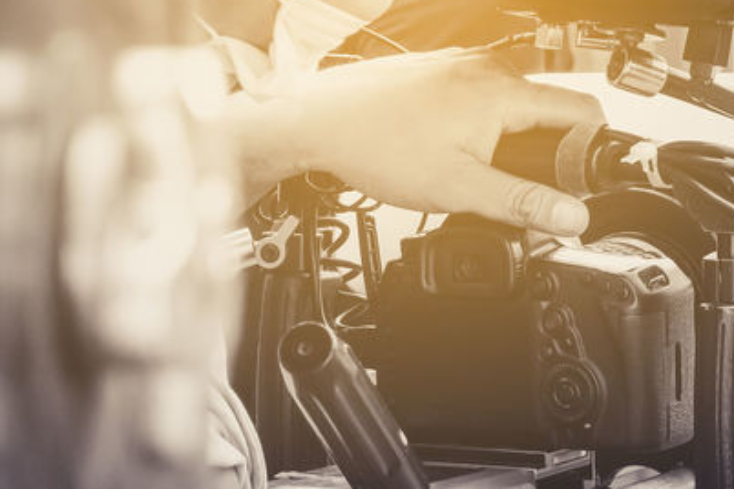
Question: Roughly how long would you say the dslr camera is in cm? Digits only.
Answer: 15.5

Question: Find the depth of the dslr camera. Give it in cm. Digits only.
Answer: 88.7

